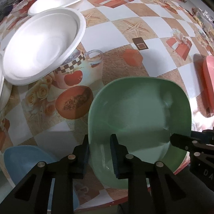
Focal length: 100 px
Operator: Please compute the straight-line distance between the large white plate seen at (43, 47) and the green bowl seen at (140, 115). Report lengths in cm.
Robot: 16.5 centimetres
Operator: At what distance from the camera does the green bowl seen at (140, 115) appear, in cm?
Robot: 11.6 centimetres
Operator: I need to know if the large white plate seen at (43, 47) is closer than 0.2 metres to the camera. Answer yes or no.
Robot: yes
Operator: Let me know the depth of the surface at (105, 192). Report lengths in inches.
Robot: 4.5 inches
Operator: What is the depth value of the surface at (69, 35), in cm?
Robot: 10.8 centimetres
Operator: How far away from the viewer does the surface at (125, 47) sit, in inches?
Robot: 4.4 inches
